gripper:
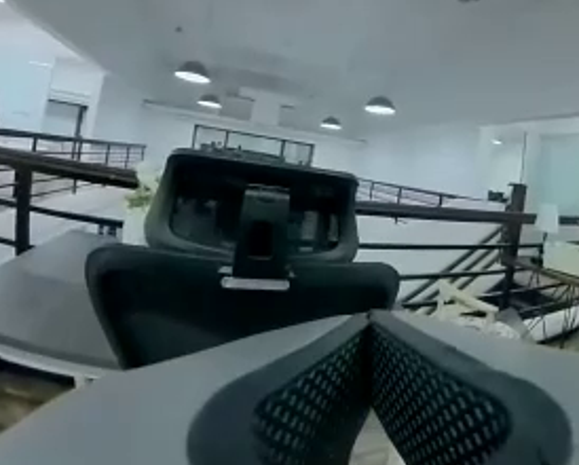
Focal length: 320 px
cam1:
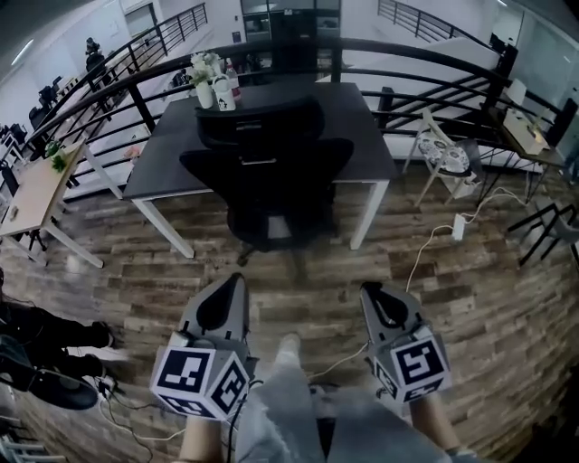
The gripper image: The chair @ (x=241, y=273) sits 432 mm from the camera.
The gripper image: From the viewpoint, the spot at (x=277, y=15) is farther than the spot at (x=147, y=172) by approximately 2604 mm.
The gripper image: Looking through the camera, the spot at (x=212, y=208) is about 478 mm away.
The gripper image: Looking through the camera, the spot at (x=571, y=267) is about 1328 mm away.
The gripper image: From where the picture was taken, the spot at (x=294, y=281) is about 479 mm away.
